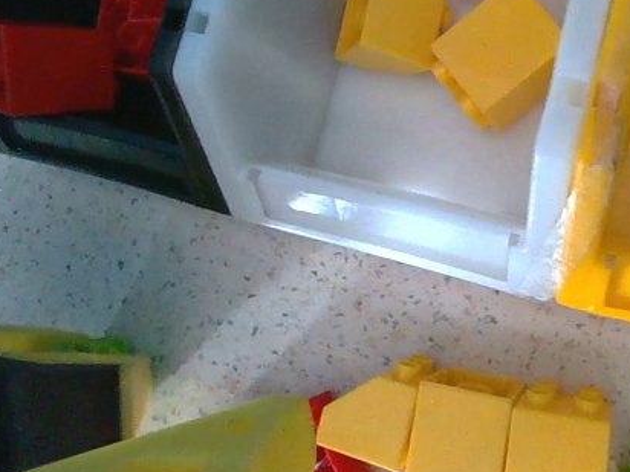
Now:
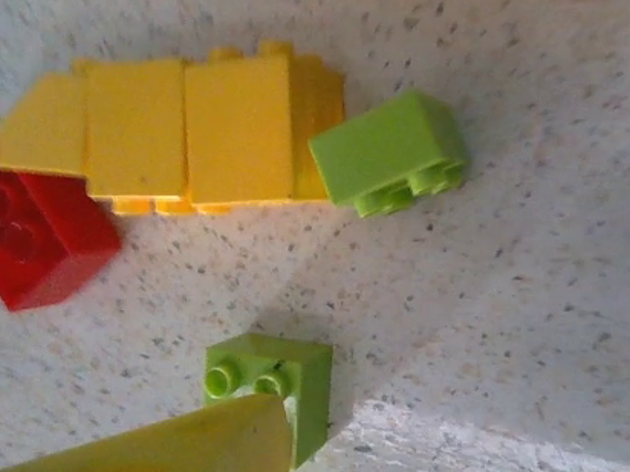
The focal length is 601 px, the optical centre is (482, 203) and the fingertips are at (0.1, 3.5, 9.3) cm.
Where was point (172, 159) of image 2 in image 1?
out of view
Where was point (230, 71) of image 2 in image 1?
[556, 424]
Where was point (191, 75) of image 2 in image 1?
[518, 416]
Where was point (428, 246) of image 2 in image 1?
out of view
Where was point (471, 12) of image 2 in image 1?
out of view
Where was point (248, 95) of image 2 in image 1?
[569, 449]
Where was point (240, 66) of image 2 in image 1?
[567, 423]
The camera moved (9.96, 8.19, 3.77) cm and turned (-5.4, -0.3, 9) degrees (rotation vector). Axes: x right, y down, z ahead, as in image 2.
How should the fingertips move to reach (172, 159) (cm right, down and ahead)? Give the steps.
In image 1: out of view, so can't triangulate
Depth by eye ≈ 16.1 cm
Right of the camera = (x - centre x) · depth / focal length = (172 - 482) · 16.1 / 601 = -8.3 cm
Down from the camera = (y - centre y) · depth / focal length = (159 - 203) · 16.1 / 601 = -1.2 cm
Offset = (right, down, depth) - fingertips = (-8.3, -1.2, 16.1) - (0.1, 3.5, 9.3) = (-8.4, -4.7, 6.8) cm
Between the fingers? no
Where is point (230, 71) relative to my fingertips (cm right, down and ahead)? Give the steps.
In image 1: (556, 424)
Lens distortion: small
Without the rotation = (556, 424) rotated by (5.4, 0.3, -9) degrees = (585, 348)
Shift in x = 585 - 230 = 355 px
Pixels from centre = 585 - 482 = 103 px
Depth = (focal length · move right - pixels from centre · move ahead) / shift = (601 · 9.96 - 103 · 3.77) / 355 = (5985.96 - 388.31) / 355 = 5597.65 / 355 = 15.8 cm
Right of the camera = (x - centre x) · depth / focal length = (230 - 482) · 15.8 / 601 = -6.6 cm
Down from the camera = (y - centre y) · depth / focal length = (71 - 203) · 15.8 / 601 = -3.5 cm
Offset = (right, down, depth) - fingertips = (-6.6, -3.5, 15.8) - (0.1, 3.5, 9.3) = (-6.7, -7.0, 6.5) cm
Between the fingers? no
